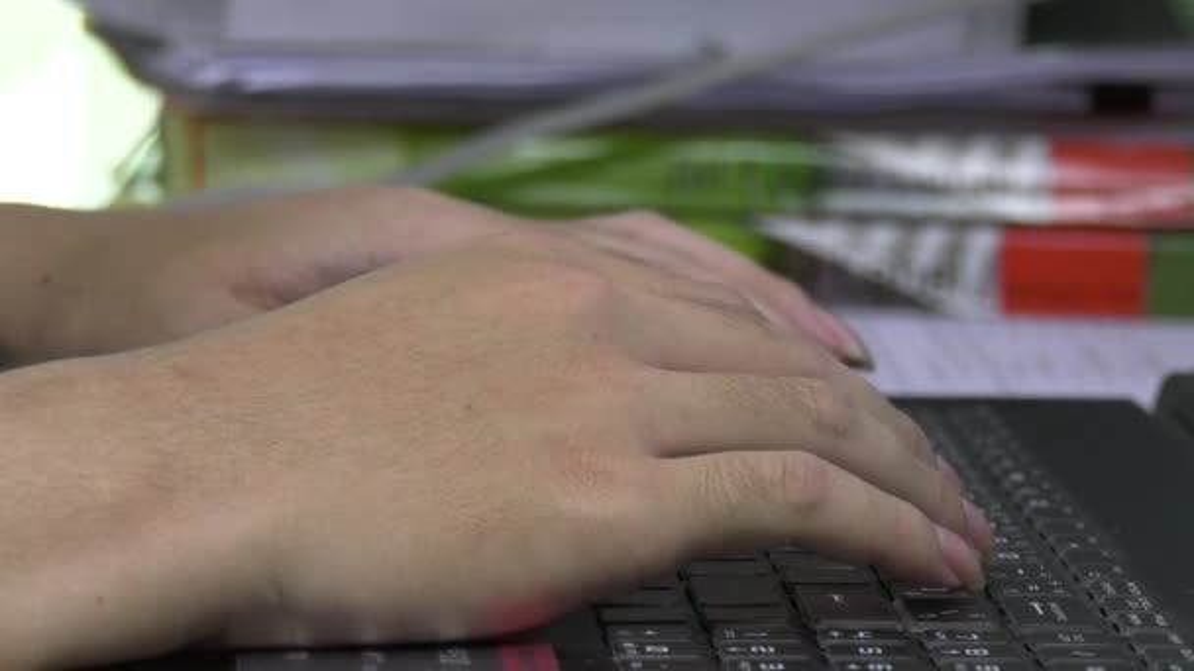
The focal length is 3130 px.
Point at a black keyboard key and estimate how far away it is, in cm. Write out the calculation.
Pixel: (845, 607)
Edges: (796, 599), (898, 619)
Span in the image = √((898 - 796)² + (619 - 599)²) = 104 px
Physical span ≈ 1.7 cm
Depth = focal length × physical span / span in the image = 3130 × 1.7 / 104 = 51.2 cm
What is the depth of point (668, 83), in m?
0.736
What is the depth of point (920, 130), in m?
0.754
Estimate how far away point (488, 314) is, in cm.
51.5
